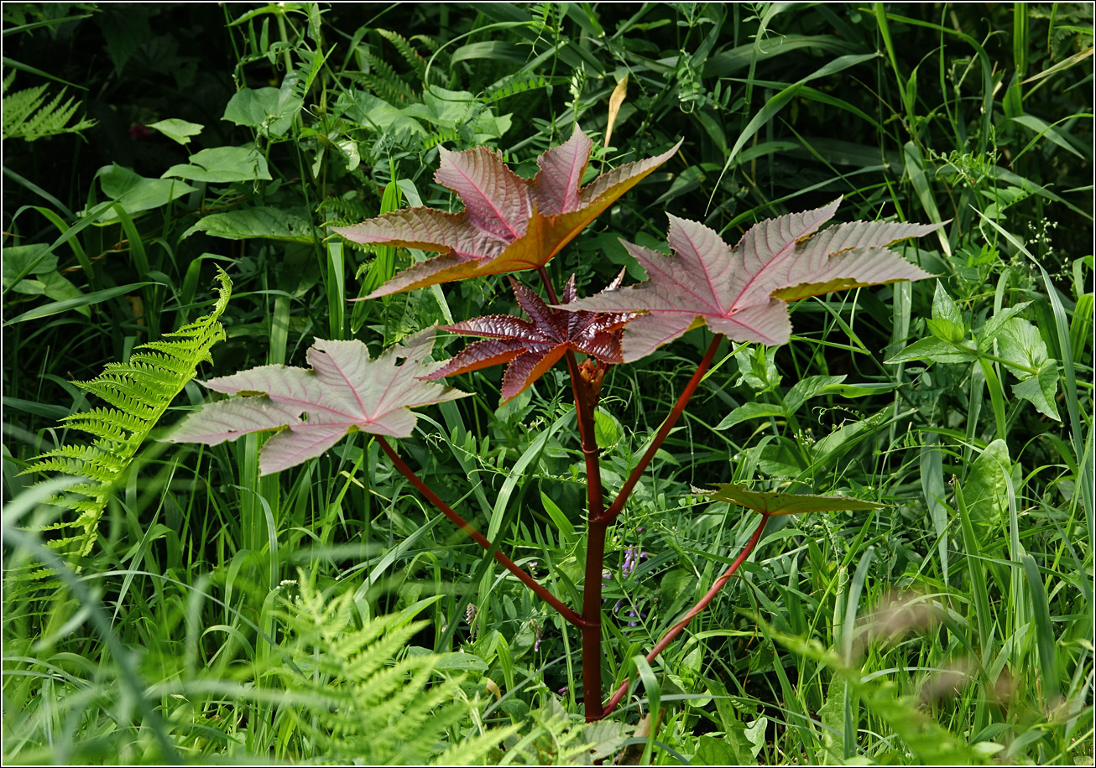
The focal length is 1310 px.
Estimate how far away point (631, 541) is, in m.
1.456
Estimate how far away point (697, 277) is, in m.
1.031
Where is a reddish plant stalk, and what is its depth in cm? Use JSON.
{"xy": [593, 536], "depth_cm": 106.8}
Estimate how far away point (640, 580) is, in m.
1.476
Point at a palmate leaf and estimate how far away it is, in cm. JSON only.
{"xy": [753, 277], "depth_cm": 103.8}
